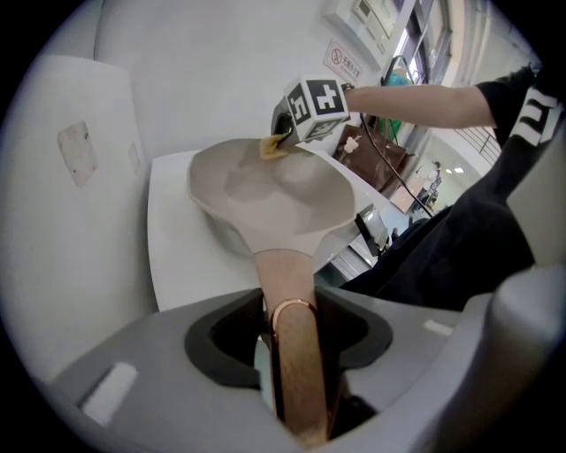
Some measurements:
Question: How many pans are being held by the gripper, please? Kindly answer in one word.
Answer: One

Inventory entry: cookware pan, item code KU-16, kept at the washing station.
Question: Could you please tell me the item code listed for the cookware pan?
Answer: The item code listed for the cookware pan is KU-16.

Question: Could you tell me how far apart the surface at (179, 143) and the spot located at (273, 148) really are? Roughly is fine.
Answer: Approximately 26 cm

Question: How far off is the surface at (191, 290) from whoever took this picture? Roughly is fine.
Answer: Approximately 13 cm

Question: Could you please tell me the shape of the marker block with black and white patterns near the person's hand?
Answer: Cube-shaped

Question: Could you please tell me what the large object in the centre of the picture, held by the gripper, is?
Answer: It is a pan with a pale interior and a wood-like handle.

